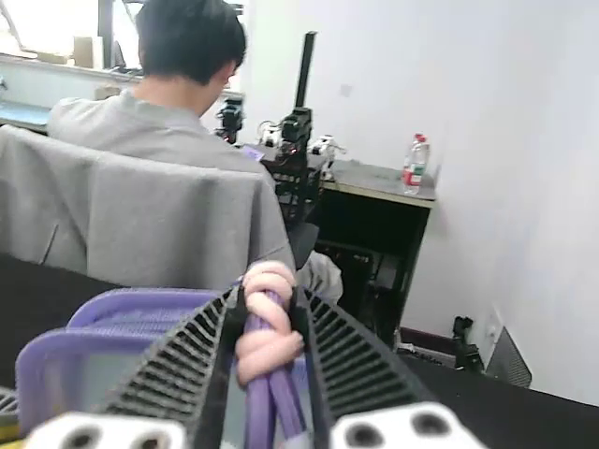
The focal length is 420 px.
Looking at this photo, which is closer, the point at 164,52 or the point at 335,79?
the point at 164,52

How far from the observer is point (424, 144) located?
1611mm

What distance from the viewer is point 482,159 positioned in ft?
5.196

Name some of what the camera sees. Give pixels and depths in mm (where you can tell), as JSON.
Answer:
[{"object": "cord", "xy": [266, 346]}, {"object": "pouch", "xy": [112, 313], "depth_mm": 188}]

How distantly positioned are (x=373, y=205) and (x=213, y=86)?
1.011m

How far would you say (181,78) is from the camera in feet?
2.410

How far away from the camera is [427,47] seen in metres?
1.701

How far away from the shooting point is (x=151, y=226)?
0.616 metres

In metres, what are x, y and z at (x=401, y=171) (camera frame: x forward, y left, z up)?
(1.852, -0.466, 0.214)

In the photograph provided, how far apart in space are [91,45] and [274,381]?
2.372m

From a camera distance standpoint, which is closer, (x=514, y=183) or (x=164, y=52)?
(x=164, y=52)

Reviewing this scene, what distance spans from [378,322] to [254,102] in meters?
1.106

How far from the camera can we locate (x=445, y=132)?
1.718 meters

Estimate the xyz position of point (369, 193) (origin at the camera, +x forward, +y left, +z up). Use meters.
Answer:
(1.542, -0.273, 0.100)

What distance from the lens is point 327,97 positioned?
6.090ft

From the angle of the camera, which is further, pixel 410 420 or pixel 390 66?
pixel 390 66

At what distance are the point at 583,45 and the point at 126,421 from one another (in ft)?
4.945

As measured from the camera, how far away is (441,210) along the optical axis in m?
1.682
